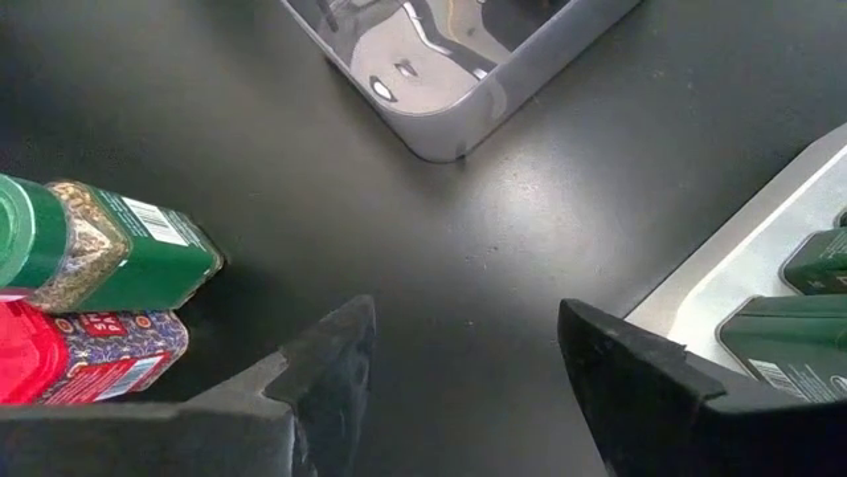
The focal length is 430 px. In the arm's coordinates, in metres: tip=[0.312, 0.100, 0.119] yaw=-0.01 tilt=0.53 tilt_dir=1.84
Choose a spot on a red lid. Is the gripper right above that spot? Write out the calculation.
Red lid: at (33, 349)
Spot straight below the gripper: (485, 312)
Offset right in the picture ≈ -0.173 m
Offset up in the picture ≈ -0.015 m
Picture right, in the arm's axes = (cos(yaw), sin(yaw)) = (cos(-0.01), sin(-0.01)) = (1.000, -0.010)
Picture up, in the arm's axes = (-sin(yaw), cos(yaw)) = (0.010, 1.000)
Move = offset right × picture right + offset up × picture up = -0.173 × (1.000, -0.010) + (-0.015) × (0.010, 1.000) = (-0.173, -0.013) m
Target = tip + move = (0.312, 0.100) + (-0.173, -0.013) = (0.139, 0.087) m
Length of the move = √((-0.173)² + (-0.013)²) = 0.173 m
Lined up (within 0.02 m)? 0.173 ≥ 0.02, so no
